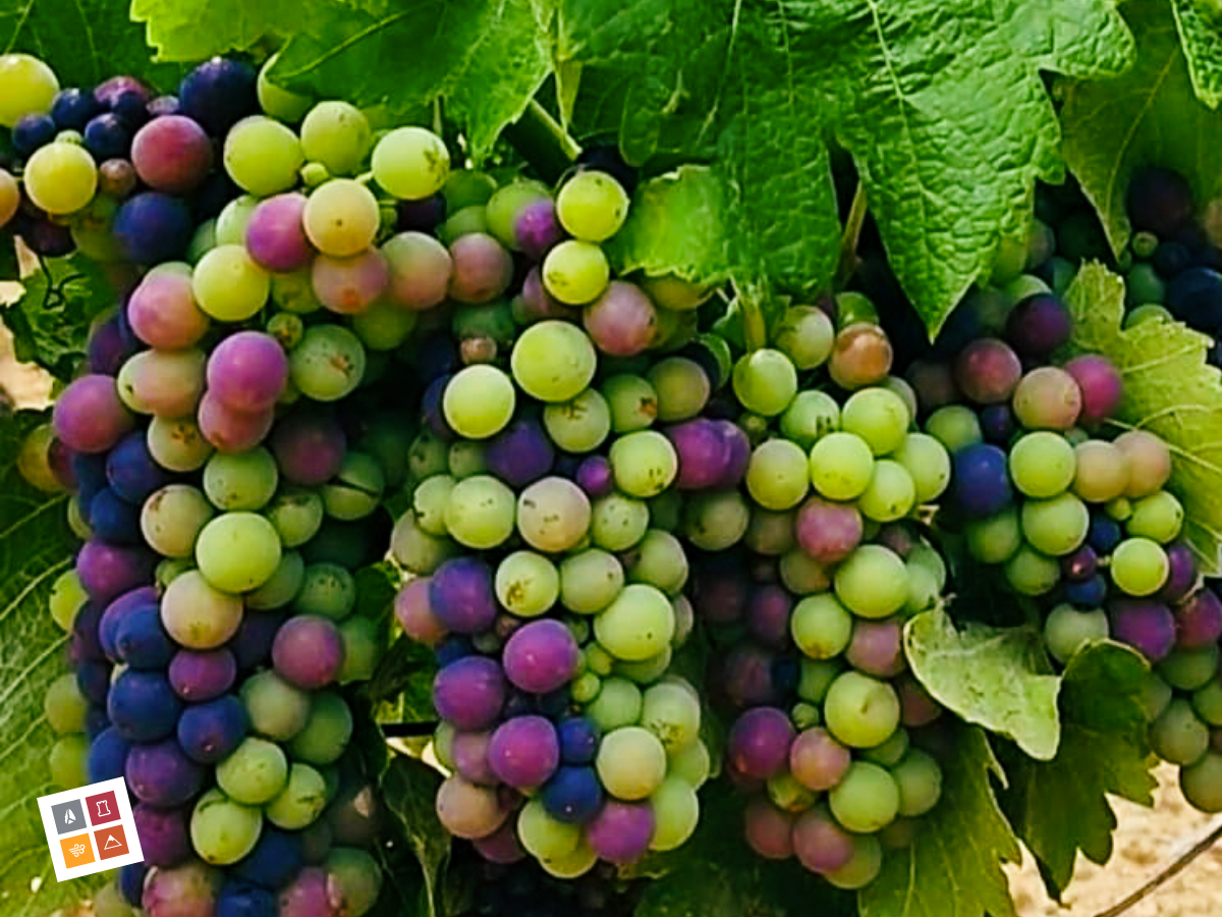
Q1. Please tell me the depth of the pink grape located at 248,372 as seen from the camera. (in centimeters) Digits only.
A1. 46.2

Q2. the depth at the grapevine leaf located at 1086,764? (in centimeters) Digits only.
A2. 53.8

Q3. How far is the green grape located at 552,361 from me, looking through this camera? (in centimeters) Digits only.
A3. 46.9

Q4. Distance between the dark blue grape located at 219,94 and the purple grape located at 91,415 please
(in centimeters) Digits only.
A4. 6.0

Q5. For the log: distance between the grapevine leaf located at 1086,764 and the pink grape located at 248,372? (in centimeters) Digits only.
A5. 18.5

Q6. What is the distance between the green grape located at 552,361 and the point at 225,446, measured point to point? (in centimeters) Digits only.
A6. 5.7

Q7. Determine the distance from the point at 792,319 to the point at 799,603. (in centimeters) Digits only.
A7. 5.2

